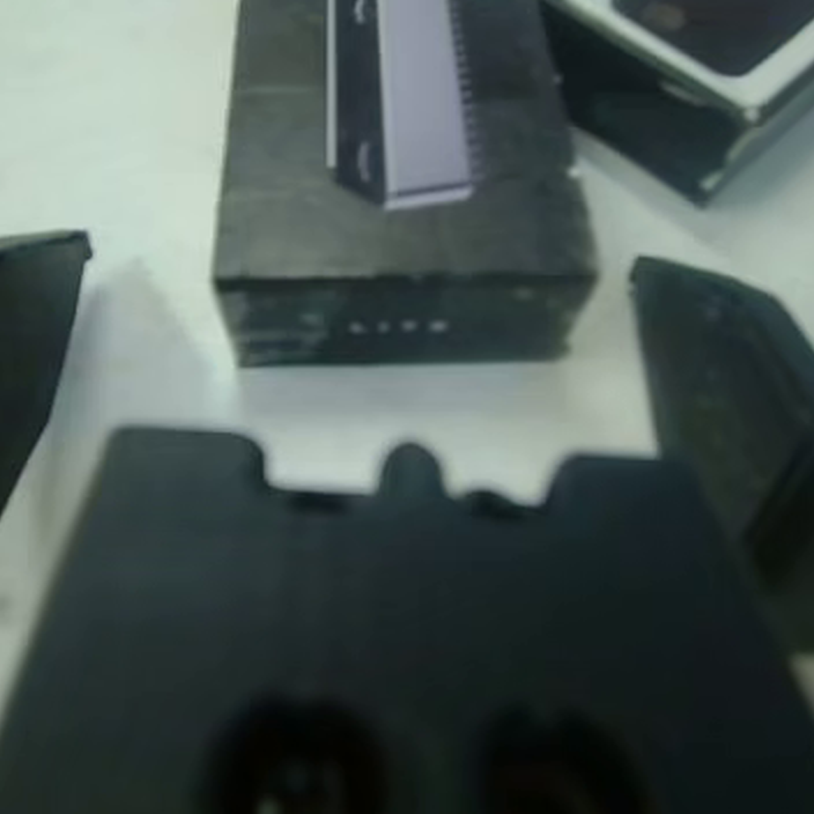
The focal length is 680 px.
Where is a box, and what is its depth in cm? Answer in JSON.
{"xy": [405, 213], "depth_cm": 9.8}
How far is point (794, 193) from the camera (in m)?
0.133
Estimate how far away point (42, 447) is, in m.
0.107
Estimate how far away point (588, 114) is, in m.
0.135
